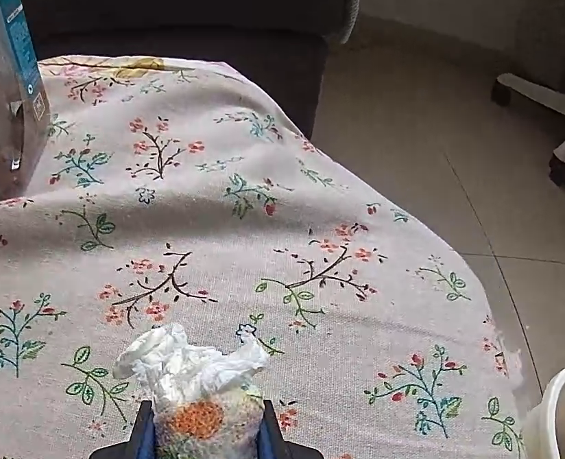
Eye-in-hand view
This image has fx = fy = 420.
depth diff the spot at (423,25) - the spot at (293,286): 89.2 centimetres.
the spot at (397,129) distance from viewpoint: 83.8 centimetres.
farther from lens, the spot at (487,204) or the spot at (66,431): The spot at (487,204).
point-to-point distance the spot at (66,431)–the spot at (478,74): 138.2 centimetres.
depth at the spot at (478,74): 117.3 centimetres.
